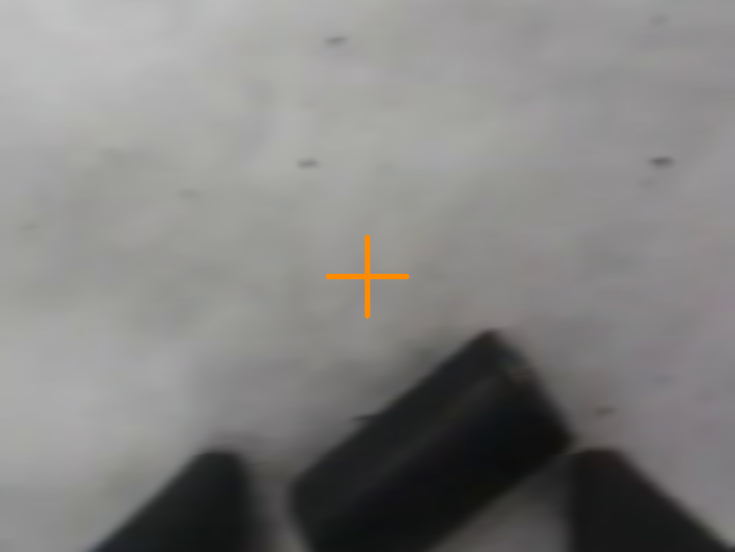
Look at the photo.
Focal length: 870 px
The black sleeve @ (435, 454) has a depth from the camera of 105 mm.
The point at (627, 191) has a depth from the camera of 112 mm.
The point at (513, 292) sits 115 mm from the camera.
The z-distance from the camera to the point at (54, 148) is 112 mm.
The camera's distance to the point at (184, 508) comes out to 98 mm.
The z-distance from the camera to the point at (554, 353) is 116 mm.
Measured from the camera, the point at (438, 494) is 106 mm away.
